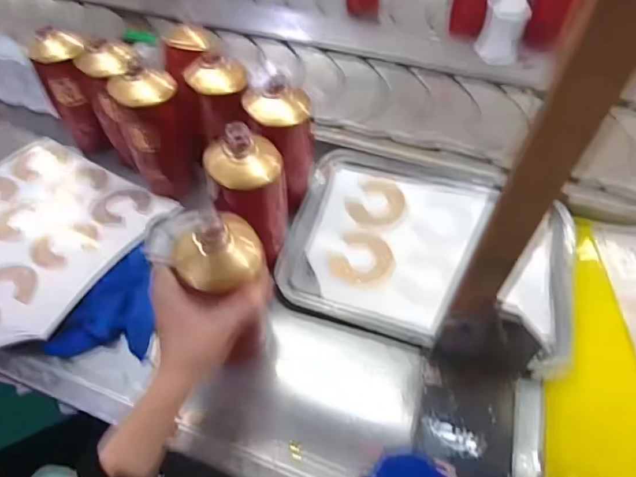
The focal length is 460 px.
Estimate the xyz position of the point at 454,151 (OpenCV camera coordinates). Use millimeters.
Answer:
(202, -129, 692)

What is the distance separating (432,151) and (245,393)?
1.429ft

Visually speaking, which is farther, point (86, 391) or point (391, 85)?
point (391, 85)

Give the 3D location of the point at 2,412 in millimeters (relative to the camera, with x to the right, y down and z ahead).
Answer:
(-499, 275, 713)

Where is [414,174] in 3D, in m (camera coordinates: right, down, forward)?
(0.142, -0.095, 0.685)

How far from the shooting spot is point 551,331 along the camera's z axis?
542 mm

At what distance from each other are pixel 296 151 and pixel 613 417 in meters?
0.45

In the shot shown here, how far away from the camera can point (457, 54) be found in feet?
2.86

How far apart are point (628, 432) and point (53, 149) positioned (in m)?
0.86

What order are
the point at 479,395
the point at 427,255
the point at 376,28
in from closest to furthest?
the point at 479,395 < the point at 427,255 < the point at 376,28

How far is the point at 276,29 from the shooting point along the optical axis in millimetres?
933

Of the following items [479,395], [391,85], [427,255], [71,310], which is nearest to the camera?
[479,395]

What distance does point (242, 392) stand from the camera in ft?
1.77

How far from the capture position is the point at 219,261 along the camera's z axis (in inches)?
15.70

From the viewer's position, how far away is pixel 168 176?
2.101 feet

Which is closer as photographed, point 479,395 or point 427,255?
point 479,395

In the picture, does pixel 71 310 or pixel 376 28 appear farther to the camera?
pixel 376 28

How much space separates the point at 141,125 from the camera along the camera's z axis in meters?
0.58

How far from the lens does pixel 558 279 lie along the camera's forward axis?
58.3 cm

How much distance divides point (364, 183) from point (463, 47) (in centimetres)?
39.5

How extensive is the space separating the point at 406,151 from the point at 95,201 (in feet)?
1.55

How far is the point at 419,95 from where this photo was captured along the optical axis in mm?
775

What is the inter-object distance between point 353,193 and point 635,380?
39.3 cm
